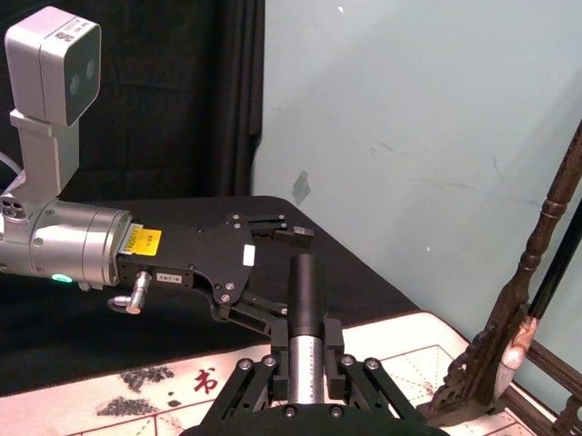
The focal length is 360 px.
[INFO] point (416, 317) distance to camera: 44.8 cm
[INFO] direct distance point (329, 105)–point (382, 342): 42.2 cm
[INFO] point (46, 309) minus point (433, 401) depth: 8.7 cm
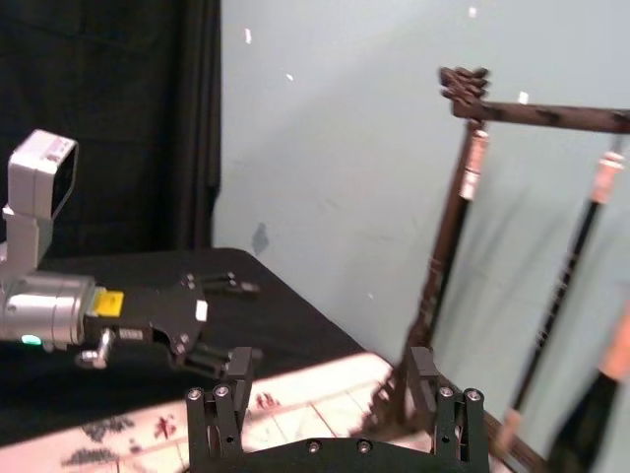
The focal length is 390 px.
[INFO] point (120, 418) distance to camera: 38.0 cm
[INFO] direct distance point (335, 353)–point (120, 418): 27.4 cm
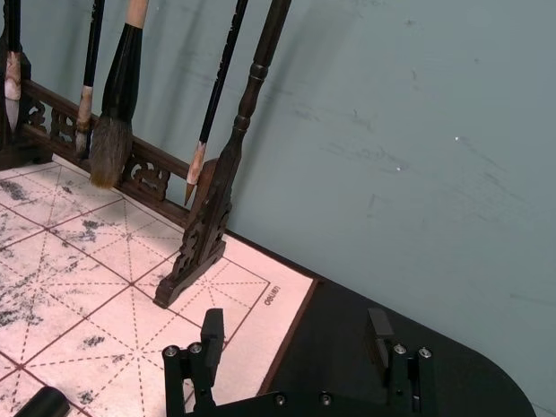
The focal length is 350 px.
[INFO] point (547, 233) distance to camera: 35.2 cm
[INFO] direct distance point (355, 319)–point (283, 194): 16.1 cm
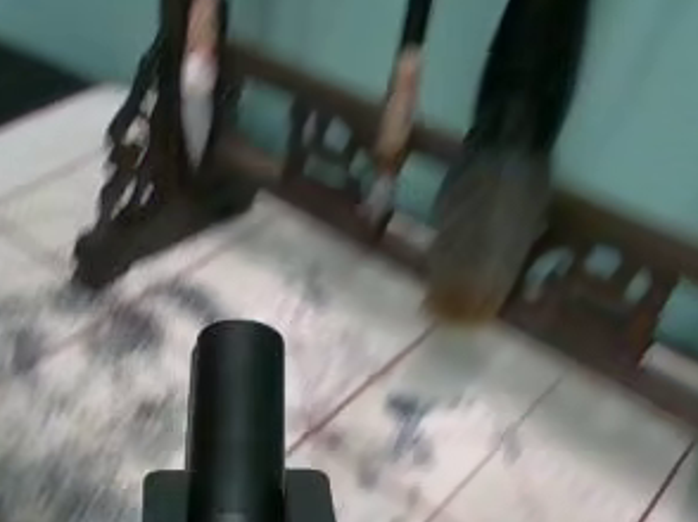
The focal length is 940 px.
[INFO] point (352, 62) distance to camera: 45.4 cm
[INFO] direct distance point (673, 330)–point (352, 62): 18.4 cm
